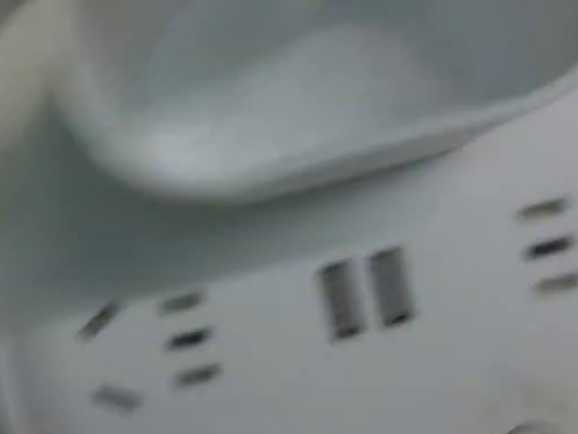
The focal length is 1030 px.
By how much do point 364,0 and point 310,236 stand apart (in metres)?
0.04

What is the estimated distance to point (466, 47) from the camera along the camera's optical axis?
0.17 meters

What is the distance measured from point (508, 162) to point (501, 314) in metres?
0.03

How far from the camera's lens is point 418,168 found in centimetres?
17.6

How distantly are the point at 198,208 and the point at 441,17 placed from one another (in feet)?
0.16

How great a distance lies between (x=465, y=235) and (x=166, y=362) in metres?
0.06

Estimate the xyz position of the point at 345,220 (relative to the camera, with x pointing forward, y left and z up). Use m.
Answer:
(0.175, -0.009, -0.001)

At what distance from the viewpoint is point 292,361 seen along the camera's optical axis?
0.572 ft

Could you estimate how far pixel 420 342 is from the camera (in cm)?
17.5

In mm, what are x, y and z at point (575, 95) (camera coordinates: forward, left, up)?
(178, -48, 20)

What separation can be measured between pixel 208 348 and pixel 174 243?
0.74 inches

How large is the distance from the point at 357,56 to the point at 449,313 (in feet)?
0.15

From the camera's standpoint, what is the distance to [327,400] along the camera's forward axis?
0.17m

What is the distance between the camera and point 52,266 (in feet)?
0.57

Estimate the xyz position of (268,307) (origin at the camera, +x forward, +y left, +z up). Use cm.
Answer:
(17.4, 0.3, -1.5)

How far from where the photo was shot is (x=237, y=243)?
6.86 inches

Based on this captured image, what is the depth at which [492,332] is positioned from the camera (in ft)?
0.58

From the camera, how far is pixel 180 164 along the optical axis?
173mm
